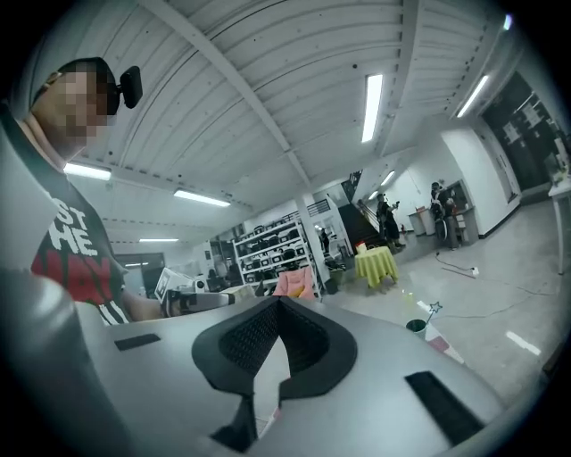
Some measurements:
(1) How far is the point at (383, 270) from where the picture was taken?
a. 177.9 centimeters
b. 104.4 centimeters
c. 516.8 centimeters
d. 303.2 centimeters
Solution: a.
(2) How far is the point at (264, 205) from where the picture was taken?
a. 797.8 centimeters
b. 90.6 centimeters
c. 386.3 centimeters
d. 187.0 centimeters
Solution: c.
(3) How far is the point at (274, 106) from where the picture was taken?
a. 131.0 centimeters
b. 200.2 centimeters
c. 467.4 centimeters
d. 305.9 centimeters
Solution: a.
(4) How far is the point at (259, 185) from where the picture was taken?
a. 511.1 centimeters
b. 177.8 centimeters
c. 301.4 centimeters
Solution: c.
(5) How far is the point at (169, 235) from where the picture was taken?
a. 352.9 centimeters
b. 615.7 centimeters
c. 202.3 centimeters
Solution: a.
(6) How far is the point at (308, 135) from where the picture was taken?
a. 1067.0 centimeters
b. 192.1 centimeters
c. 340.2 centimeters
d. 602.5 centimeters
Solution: b.
